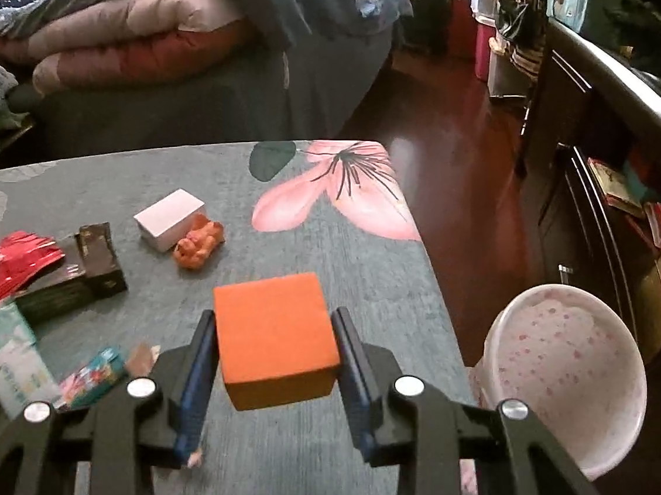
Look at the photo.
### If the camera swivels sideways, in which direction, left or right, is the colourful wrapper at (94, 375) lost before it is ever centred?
Right.

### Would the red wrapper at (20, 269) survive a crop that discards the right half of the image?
Yes.

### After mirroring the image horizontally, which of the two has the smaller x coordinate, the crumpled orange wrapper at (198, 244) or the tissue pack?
The crumpled orange wrapper.

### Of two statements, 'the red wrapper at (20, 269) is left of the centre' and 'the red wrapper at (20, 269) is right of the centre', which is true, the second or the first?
The first.

